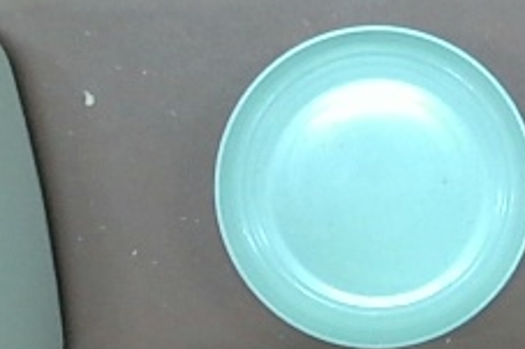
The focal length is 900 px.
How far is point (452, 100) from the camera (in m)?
0.558
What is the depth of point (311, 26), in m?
0.559
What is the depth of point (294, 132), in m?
0.559
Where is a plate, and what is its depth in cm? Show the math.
Pixel: (378, 156)
Edge pixels: (375, 26), (375, 347)
Size in pixels = 347 - 26 = 321 px
True size ≈ 20.0 cm
Distance = focal length · true size / size in pixels = 900 · 20.0 / 321 = 56.1 cm
